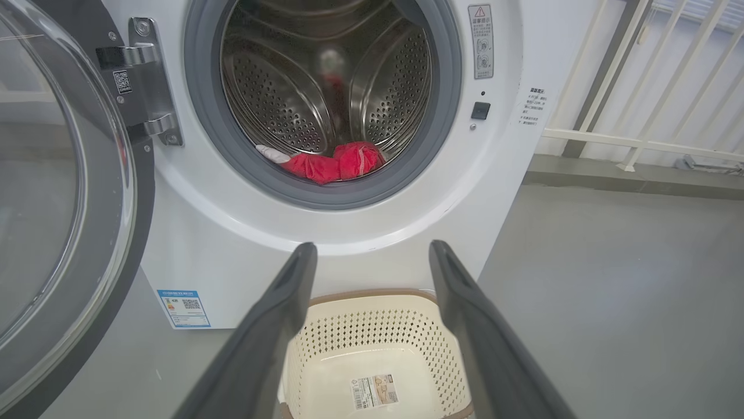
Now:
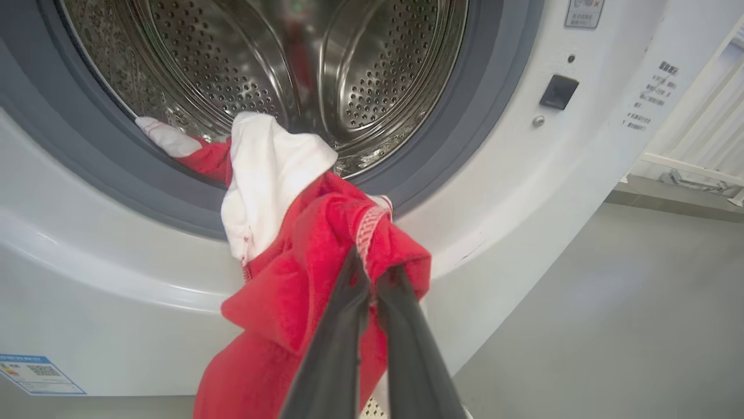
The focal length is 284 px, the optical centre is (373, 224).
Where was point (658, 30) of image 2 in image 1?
[523, 74]
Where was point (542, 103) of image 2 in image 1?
[472, 117]
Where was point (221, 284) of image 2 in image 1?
[302, 236]
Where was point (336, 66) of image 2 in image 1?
[359, 101]
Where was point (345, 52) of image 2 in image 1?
[365, 91]
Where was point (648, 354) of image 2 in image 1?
[642, 311]
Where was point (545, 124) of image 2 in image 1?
[477, 128]
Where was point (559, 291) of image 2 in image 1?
[559, 264]
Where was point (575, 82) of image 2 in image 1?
[488, 104]
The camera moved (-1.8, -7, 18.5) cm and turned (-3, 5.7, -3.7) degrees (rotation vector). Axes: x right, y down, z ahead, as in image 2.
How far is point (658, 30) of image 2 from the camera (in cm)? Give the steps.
Same point in image 1: (523, 74)
Lens distortion: too large to triangulate
Estimated depth ~ 16.8 cm
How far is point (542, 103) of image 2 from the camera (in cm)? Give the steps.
Same point in image 1: (472, 117)
Lens distortion: small
Without the rotation = (472, 117) rotated by (3, -5.7, 3.7) degrees = (450, 109)
Disparity in x = 450 - 542 = -92 px
Pixels from centre = 450 - 373 = 77 px
Depth = (focal length * move right - pixels from centre * move ahead) / disparity = (284 * (-1.8) - 77 * 18.5) / (-92) = (-511.2 - 1424.5) / (-92) = -1935.7 / (-92) = 21.0 cm
